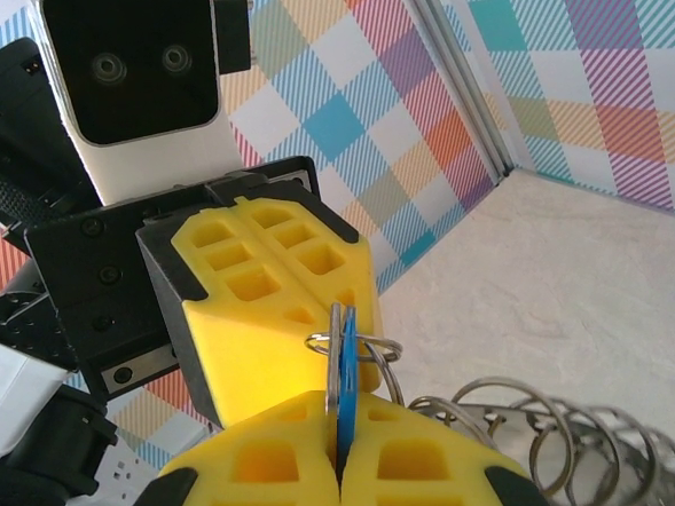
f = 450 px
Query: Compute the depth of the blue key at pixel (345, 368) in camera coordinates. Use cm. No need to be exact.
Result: 8 cm
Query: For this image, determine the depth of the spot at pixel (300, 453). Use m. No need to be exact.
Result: 0.07 m
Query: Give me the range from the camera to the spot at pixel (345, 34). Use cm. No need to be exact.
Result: 72 cm
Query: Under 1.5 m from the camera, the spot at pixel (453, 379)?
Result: Yes
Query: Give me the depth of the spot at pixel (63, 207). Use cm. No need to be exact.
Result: 19 cm
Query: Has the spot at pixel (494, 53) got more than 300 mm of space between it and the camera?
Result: Yes
